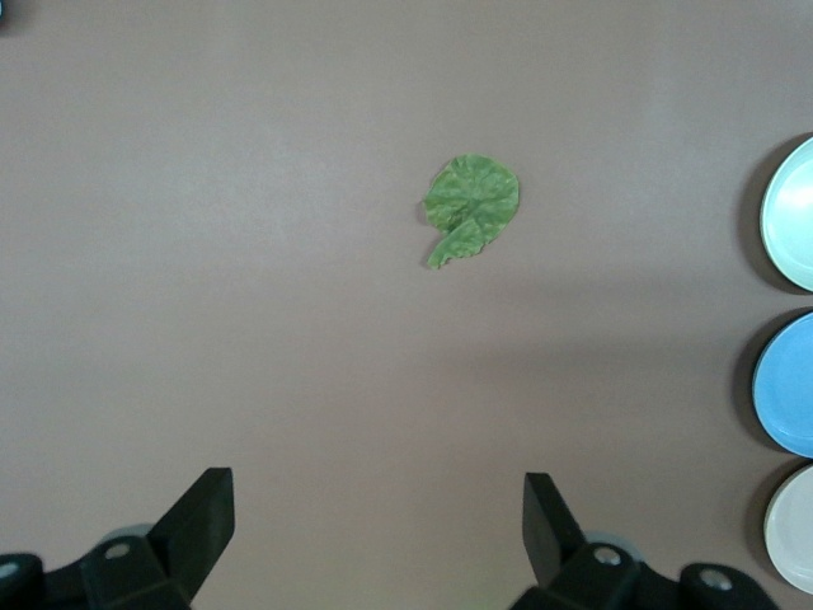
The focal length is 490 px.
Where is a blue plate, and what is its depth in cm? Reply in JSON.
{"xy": [783, 378], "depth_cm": 62.6}
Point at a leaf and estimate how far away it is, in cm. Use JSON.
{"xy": [473, 197], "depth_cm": 60.3}
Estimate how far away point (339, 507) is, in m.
0.668
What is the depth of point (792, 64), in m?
0.582
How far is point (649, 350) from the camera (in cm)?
63.3
